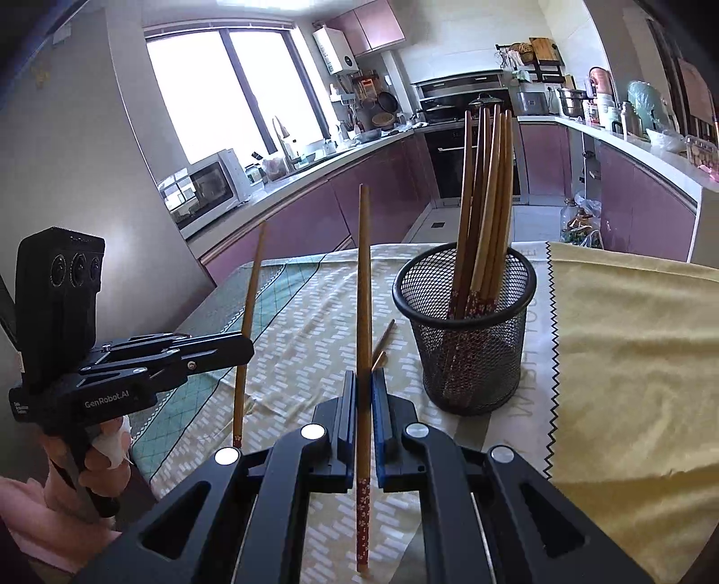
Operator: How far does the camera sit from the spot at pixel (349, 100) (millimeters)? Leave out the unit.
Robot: 2014
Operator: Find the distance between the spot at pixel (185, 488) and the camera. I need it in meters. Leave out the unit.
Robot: 0.050
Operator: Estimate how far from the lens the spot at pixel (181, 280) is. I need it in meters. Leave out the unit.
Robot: 0.590
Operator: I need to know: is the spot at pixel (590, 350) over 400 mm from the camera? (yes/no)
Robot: No
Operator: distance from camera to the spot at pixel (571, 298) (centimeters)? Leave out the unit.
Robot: 22.4
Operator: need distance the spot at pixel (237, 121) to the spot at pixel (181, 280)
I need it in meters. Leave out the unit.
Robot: 1.469
